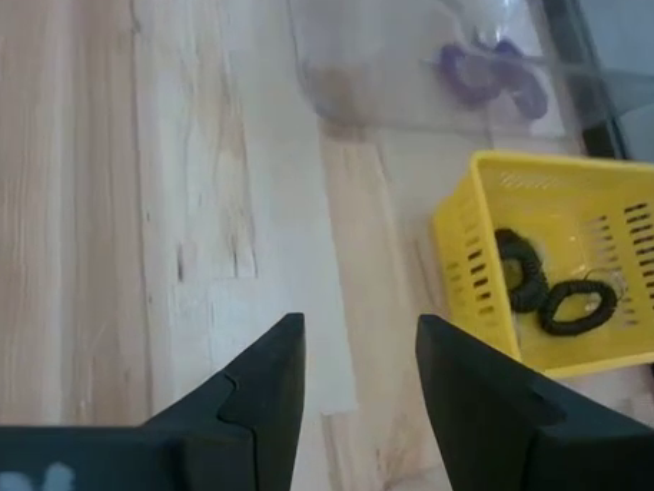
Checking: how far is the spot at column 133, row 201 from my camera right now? Its depth is about 218 mm.
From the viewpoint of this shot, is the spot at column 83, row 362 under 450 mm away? yes
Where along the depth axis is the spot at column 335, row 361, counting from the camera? 234 mm, roughly.
